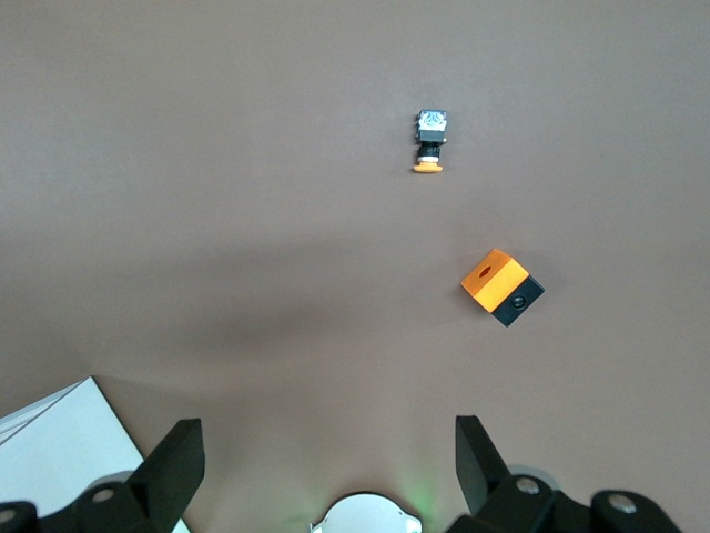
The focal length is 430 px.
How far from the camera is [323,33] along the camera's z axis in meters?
0.556

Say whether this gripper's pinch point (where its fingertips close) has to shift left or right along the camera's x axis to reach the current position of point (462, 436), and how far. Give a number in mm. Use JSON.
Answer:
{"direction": "right", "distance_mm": 46}

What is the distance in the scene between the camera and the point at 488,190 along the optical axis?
0.602 meters

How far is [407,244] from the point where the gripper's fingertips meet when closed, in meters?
0.472

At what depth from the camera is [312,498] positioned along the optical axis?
0.720 m

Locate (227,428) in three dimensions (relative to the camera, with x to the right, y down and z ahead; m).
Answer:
(-0.209, 0.257, 0.687)

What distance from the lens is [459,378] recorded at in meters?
0.669

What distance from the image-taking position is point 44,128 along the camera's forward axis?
0.582 m

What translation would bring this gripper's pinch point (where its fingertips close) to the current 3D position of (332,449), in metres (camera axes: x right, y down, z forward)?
(-0.031, 0.235, 0.534)

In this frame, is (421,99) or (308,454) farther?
(308,454)

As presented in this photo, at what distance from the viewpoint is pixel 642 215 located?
0.609 meters

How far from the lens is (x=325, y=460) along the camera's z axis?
27.68 inches

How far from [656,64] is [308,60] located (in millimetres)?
459

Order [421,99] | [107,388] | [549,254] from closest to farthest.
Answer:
[421,99] < [549,254] < [107,388]

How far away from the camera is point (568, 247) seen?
0.620m

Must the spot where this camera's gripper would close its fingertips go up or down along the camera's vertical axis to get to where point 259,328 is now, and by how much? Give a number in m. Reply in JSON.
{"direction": "down", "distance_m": 0.031}

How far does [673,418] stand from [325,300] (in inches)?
23.26

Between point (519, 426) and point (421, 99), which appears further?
point (519, 426)

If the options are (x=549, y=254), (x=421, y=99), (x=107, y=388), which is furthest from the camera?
(x=107, y=388)

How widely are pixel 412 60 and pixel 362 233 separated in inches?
9.43

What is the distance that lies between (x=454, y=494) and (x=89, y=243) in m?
0.700

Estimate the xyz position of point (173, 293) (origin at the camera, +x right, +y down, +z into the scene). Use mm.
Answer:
(-273, 38, 635)

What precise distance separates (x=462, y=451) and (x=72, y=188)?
0.654 meters

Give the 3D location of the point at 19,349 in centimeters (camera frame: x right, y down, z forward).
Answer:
(-52.0, 12.5, 65.4)

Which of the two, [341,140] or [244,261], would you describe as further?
[244,261]

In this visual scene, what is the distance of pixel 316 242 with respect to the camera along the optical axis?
0.619 metres

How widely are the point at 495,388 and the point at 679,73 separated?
1.657 feet
